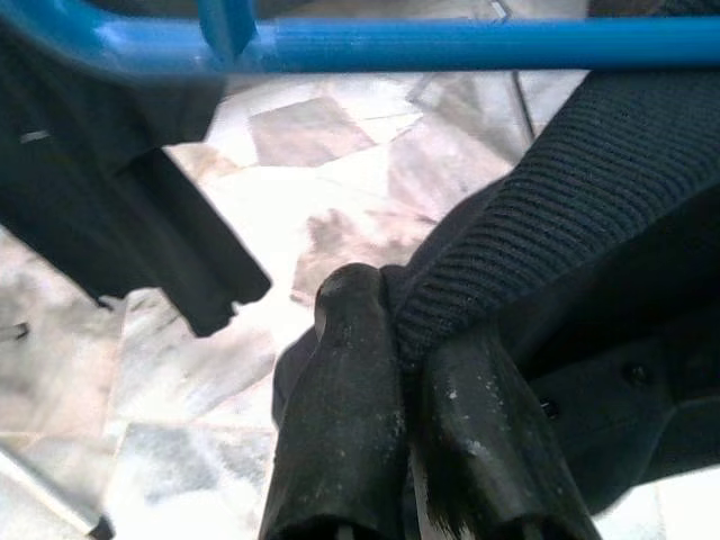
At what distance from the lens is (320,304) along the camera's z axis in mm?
79

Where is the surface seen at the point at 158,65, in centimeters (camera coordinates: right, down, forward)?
(-3.5, -3.5, 7.6)

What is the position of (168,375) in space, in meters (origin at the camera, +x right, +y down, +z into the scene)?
(-0.348, 0.187, 0.807)

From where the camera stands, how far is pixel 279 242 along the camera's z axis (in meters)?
0.946

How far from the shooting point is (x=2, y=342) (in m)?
0.852

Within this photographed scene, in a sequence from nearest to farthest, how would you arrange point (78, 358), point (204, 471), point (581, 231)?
1. point (581, 231)
2. point (204, 471)
3. point (78, 358)

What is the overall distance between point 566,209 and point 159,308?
36.13 inches

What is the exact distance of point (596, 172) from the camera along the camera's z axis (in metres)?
0.066

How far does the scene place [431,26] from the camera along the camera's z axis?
7.4 centimetres

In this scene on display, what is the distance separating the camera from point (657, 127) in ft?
0.225

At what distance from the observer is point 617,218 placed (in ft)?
0.210

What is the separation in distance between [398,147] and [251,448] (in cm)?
73.0

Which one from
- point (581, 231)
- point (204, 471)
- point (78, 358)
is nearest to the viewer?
point (581, 231)

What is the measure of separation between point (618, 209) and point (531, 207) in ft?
0.040

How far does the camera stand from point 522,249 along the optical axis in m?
0.063

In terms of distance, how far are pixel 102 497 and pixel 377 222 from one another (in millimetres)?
689

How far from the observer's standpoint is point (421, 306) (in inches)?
2.63

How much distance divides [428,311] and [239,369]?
790 millimetres

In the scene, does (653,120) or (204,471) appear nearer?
(653,120)

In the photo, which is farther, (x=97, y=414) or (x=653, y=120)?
(x=97, y=414)

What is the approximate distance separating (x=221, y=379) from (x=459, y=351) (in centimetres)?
79.9

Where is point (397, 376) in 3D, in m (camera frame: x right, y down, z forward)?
(0.005, 0.014, 0.061)
